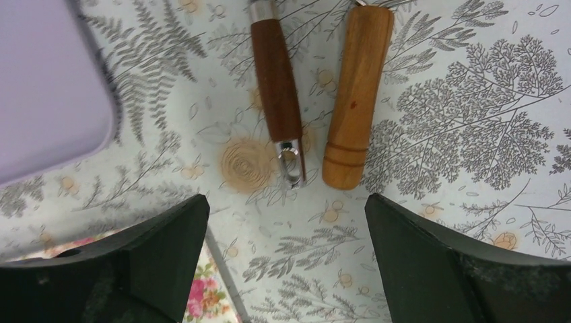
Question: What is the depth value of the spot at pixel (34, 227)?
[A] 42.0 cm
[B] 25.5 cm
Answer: B

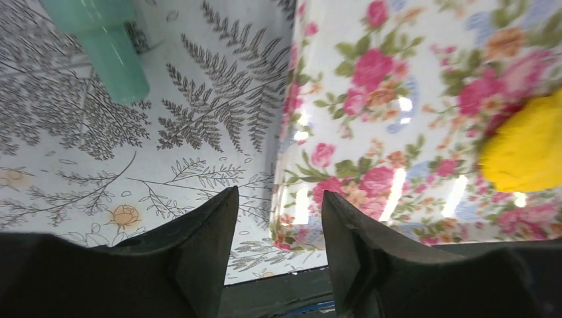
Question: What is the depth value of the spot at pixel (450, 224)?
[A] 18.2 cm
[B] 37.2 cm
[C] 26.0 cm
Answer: C

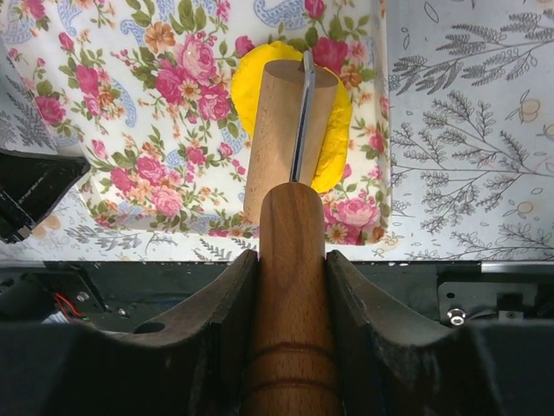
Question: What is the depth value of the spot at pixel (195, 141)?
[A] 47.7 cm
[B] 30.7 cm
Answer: B

